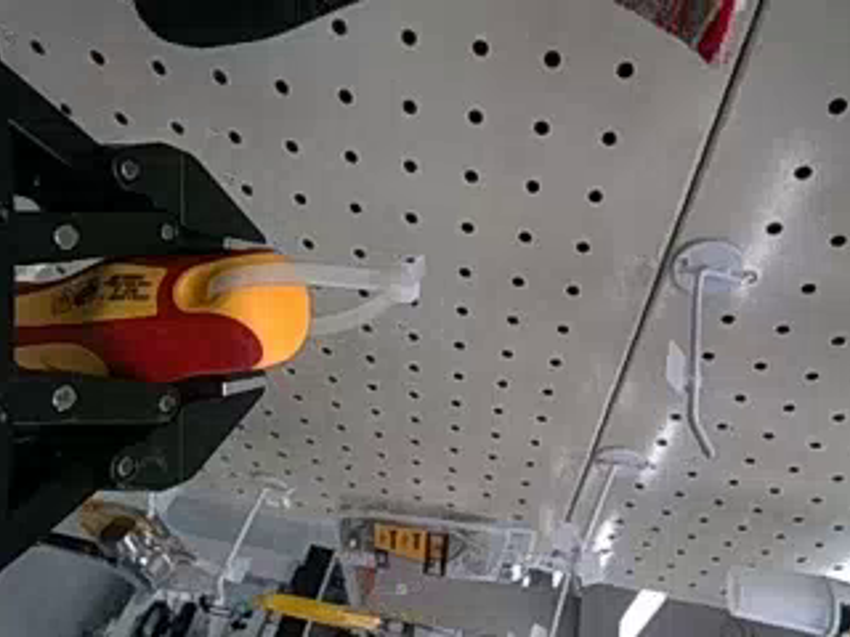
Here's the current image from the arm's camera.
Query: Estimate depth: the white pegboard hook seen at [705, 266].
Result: 27.9cm.
